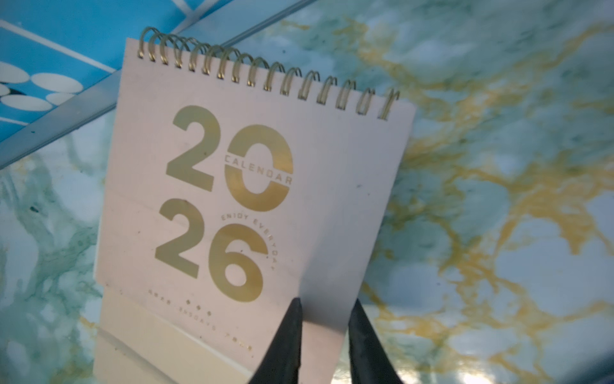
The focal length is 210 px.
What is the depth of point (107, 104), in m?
0.139
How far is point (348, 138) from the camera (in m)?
0.085
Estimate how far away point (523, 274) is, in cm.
8.4
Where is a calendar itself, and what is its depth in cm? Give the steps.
Position in the image: (254, 159)
Edges: (201, 341), (275, 62)
Size in pixels = √((275 - 201)² + (341 - 62)²) = 289 px
Actual size ≈ 13.6 cm
Distance = focal length × actual size / size in pixels = 210 × 13.6 / 289 = 9.9 cm
